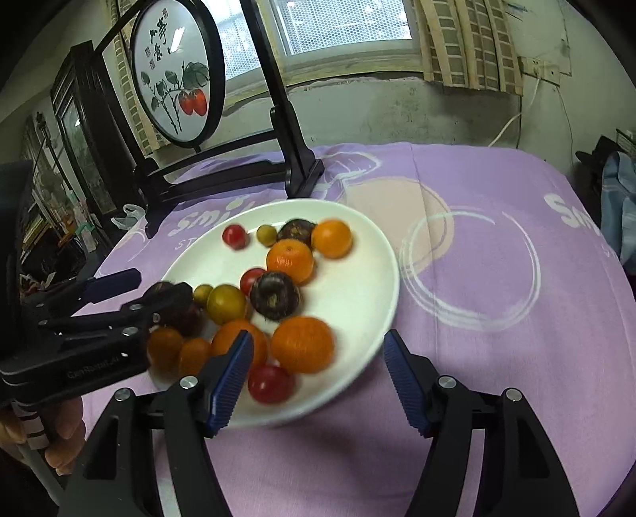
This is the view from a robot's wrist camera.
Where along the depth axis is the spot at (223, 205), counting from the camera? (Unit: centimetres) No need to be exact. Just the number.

40

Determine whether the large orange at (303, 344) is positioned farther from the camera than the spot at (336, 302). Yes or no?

no

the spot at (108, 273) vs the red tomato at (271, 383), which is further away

spot at (108, 273)

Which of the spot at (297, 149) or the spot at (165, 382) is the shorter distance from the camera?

spot at (165, 382)

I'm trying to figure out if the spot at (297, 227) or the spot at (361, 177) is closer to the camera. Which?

spot at (297, 227)

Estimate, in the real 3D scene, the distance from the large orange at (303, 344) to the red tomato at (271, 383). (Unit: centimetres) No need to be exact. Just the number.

3

